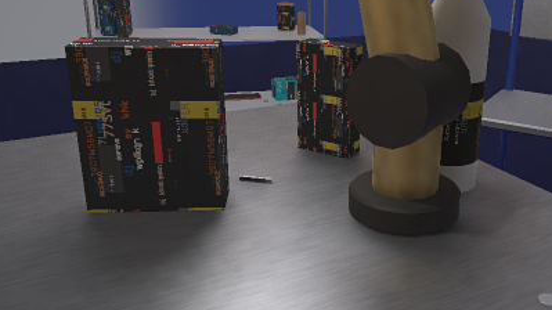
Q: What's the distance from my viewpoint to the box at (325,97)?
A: 94.7 centimeters
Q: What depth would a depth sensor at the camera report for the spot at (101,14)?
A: 239.9 centimeters
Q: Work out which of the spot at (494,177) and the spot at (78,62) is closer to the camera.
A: the spot at (78,62)
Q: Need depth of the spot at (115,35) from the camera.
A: 244.1 centimeters
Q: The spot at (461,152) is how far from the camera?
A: 80.4 centimeters
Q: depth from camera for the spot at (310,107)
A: 97.0 centimeters
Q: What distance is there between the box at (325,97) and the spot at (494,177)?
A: 28.3 centimeters
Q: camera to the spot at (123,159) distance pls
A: 77.7 centimeters
